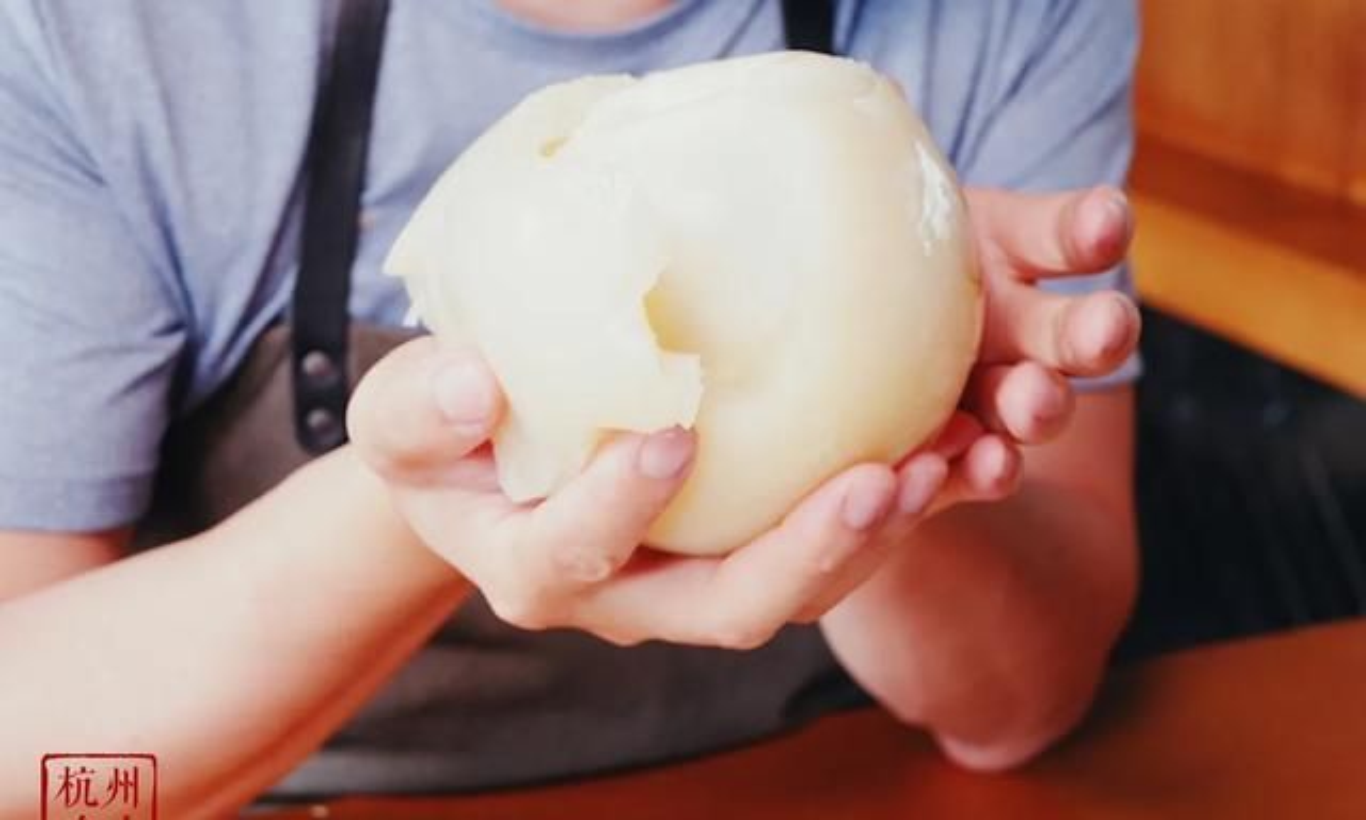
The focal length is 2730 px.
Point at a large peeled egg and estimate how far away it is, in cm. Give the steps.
Location: (707, 278)
Opposite edges: (387, 265), (980, 295)
Size in the image = √((980 − 387)² + (295 − 265)²) = 594 px
True size ≈ 15.5 cm
Depth = focal length × true size ÷ size in the image = 2730 × 15.5 ÷ 594 = 71.2 cm
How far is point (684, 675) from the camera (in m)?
1.05
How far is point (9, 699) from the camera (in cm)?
85.4
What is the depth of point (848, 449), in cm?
71.6
